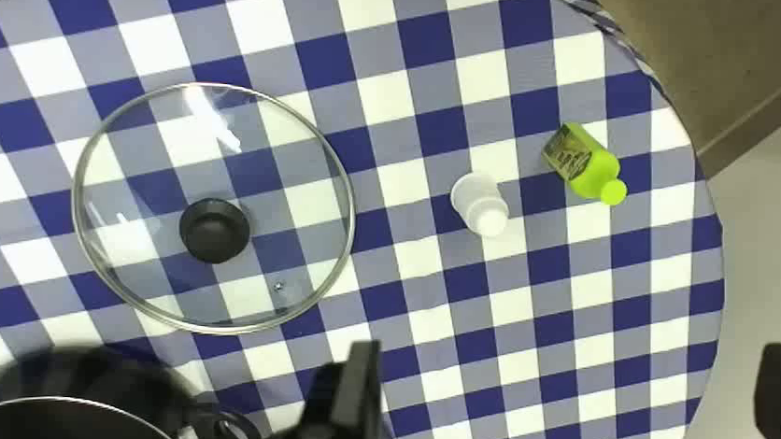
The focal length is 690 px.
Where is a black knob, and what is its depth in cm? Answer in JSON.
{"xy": [214, 224], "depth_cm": 57.0}
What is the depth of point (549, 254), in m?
0.689
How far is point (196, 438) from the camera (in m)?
0.636
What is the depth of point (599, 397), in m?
0.794
